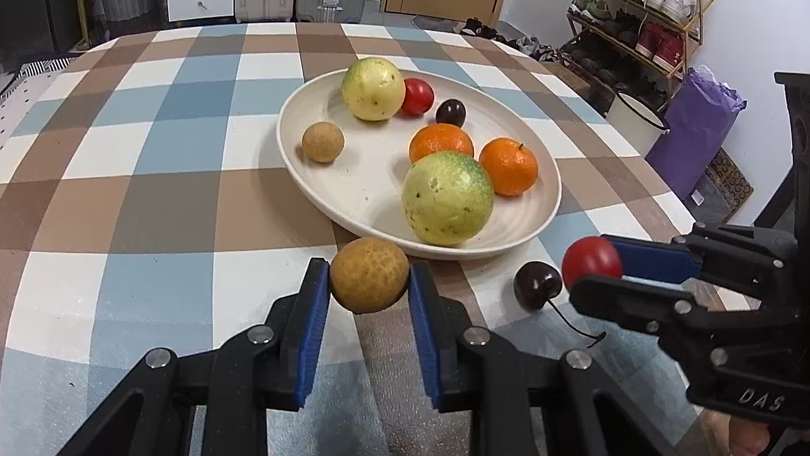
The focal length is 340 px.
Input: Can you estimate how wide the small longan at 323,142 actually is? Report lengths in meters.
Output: 0.031 m
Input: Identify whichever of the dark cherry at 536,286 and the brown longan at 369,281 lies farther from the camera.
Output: the dark cherry
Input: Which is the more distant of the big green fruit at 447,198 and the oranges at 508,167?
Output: the oranges
